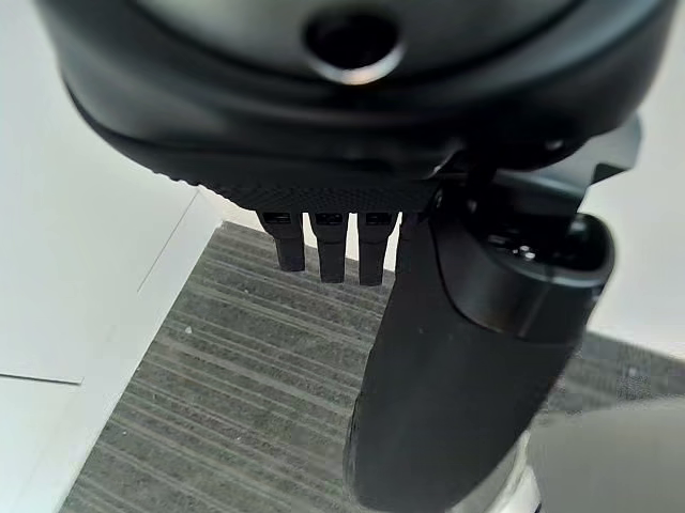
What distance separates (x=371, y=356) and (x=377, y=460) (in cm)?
3.1

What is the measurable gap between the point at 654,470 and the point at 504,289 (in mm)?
166

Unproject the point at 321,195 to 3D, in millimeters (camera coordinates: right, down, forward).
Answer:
(-9, -18, 78)

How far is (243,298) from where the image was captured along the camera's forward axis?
0.636m

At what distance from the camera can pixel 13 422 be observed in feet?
1.422

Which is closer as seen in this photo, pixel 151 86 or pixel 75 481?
pixel 151 86

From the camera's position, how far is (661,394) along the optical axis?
0.531 meters

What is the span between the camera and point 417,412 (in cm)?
8.3

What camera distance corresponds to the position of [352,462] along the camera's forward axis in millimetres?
115

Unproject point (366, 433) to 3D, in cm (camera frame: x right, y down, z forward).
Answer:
(0.3, 5.1, 10.0)

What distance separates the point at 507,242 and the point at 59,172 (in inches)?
20.21

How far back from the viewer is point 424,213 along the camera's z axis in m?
0.075

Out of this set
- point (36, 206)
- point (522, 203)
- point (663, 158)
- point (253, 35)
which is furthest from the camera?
point (36, 206)

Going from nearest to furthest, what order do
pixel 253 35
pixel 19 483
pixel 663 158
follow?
pixel 253 35 → pixel 663 158 → pixel 19 483

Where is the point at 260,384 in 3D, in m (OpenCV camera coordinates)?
(-0.173, 0.205, 0.576)

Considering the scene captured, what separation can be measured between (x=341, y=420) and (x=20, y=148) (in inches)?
21.66

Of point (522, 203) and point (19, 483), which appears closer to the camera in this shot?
point (522, 203)

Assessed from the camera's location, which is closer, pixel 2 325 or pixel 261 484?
pixel 2 325

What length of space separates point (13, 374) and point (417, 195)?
59.4 cm

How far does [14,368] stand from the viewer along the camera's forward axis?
16.23 inches

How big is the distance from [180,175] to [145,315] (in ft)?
2.101

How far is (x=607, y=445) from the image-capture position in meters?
0.164

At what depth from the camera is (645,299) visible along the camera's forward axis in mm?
448
